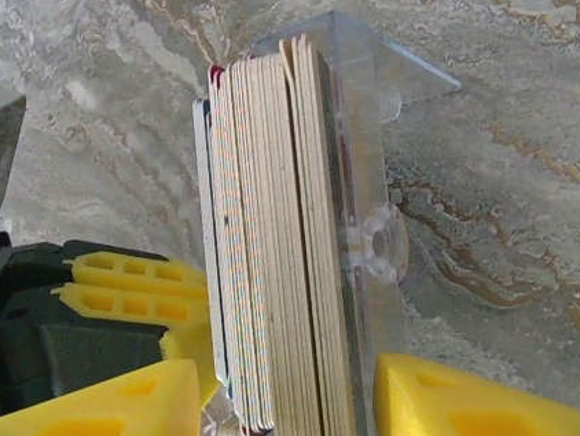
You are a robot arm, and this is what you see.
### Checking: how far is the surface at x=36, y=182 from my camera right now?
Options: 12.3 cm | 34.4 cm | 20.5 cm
34.4 cm

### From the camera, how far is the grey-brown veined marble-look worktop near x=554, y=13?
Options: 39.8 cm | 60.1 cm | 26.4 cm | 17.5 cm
17.5 cm

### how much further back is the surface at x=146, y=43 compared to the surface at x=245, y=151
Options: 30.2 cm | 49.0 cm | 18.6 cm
18.6 cm

